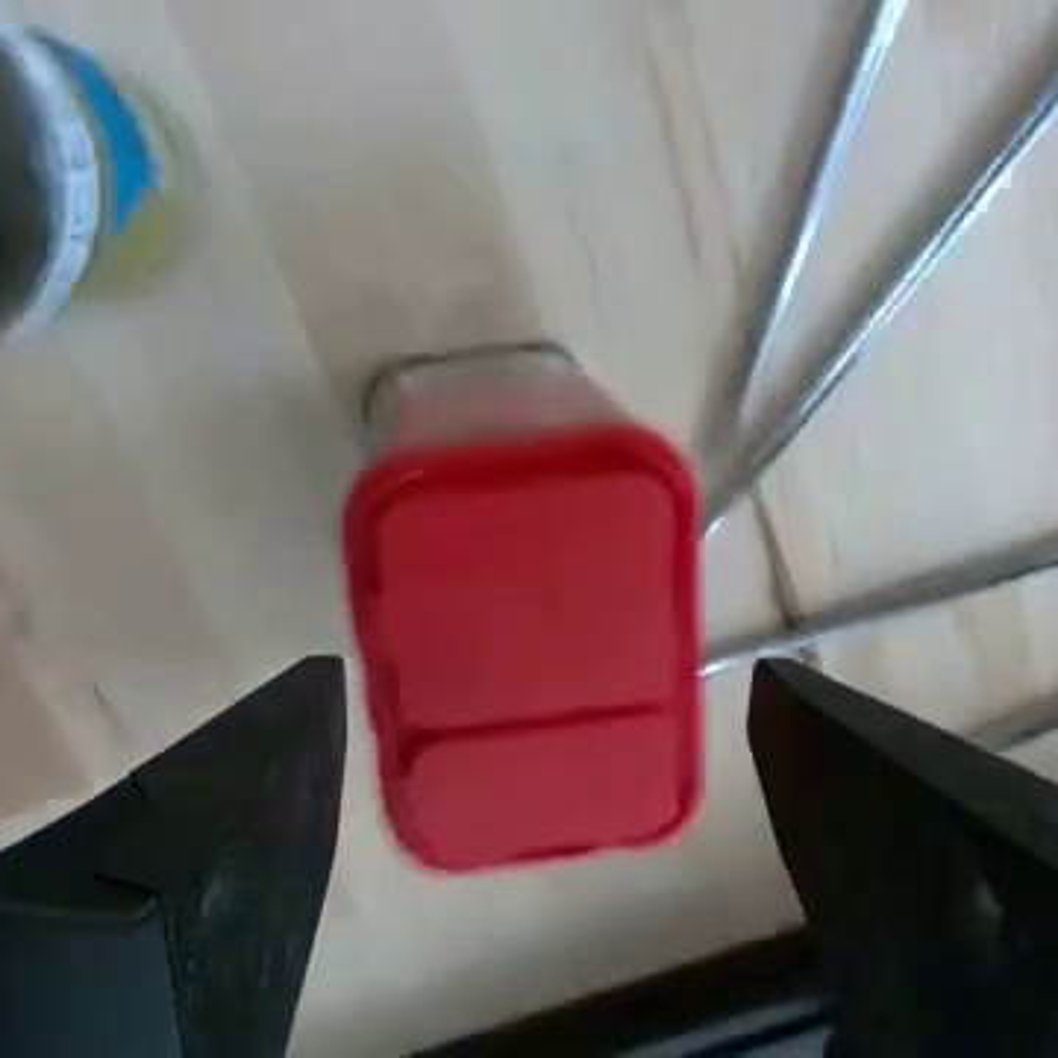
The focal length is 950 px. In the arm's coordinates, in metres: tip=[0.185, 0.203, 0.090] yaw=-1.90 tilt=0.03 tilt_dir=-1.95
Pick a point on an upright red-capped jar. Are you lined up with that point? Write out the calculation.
Upright red-capped jar: pixel (521, 648)
Going straight down, the gripper lands at: (539, 625)
Error right in the image ≈ -0.002 m
Error up in the image ≈ -0.004 m
Image right, in the arm's axes = (cos(yaw), sin(yaw)) = (cos(-1.90), sin(-1.90)) = (-0.323, -0.946)
Image up, in the arm's axes = (-sin(yaw), cos(yaw)) = (0.946, -0.323)
Move = error right * image right + error up * image up = -0.002 * (-0.323, -0.946) + (-0.004) * (0.946, -0.323) = (-0.003, 0.003) m
Goal = tip + move = (0.185, 0.203) + (-0.003, 0.003) = (0.182, 0.206) m
Distance to move = sqrt((-0.003)^2 + 0.003^2) = 0.004 m
Lined up (within 0.02 m)? 0.004 < 0.02, so yes
